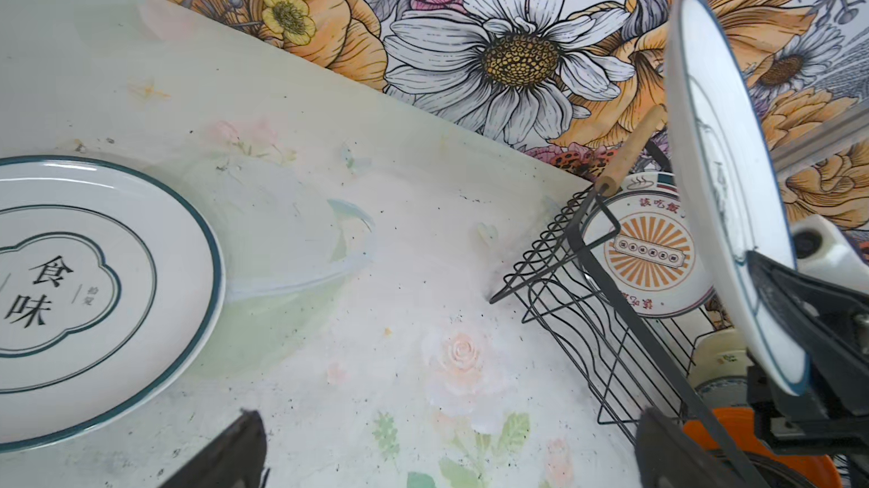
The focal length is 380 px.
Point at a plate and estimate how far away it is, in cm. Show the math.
Position in the image: (77, 272)
Endpoints: (77, 158), (77, 434)
Size in pixels = 434 − 158 = 276 px
Actual size ≈ 18.3 cm
Distance from the camera = focal length × actual size / size in pixels = 380 × 18.3 / 276 = 25.2 cm
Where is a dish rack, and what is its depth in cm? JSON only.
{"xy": [617, 347], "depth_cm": 53.9}
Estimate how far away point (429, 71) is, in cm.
50.7
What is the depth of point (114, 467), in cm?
23.5
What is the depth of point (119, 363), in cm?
24.7
